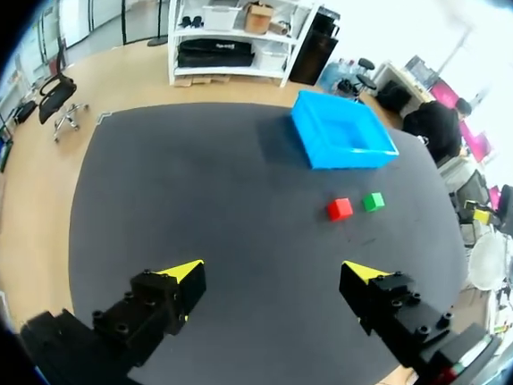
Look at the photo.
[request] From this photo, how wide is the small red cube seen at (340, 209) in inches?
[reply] 1.7 inches
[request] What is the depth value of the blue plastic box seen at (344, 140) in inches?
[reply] 16.7 inches
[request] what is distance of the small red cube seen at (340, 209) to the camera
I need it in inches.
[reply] 11.7 inches
